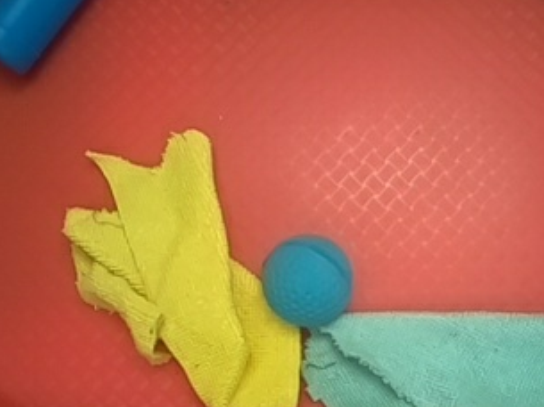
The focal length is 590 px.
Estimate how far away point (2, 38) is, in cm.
27.3
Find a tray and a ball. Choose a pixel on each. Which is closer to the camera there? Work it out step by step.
Tray: at (407, 63), depth ~ 30.2 cm
Ball: at (307, 279), depth ~ 25.8 cm
Compare the depths: 25.8 < 30.2
Answer: ball
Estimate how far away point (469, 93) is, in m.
0.302
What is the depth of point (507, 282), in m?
0.294
